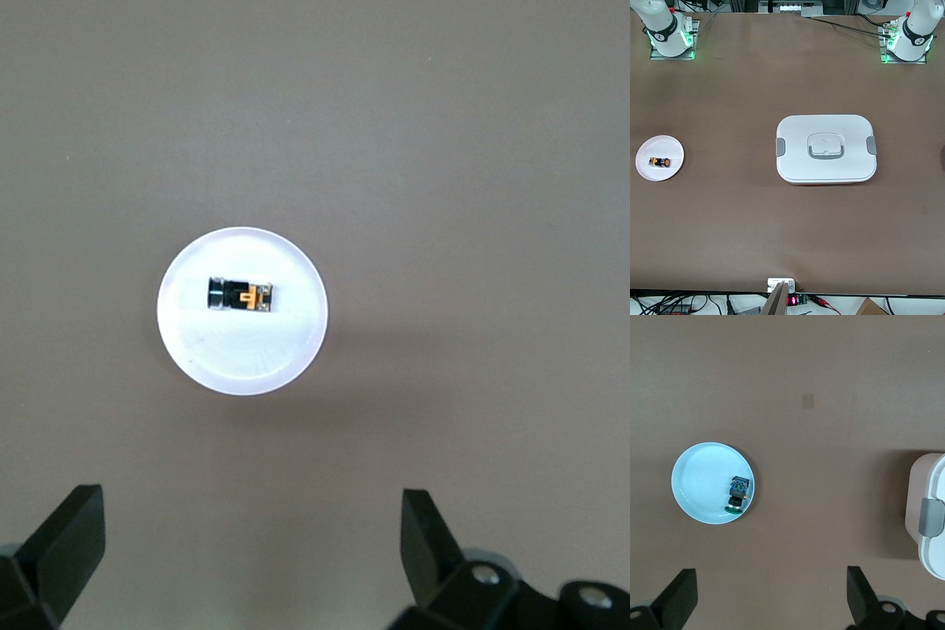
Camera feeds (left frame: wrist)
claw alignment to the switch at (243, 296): left by 0.037m, then up by 0.037m
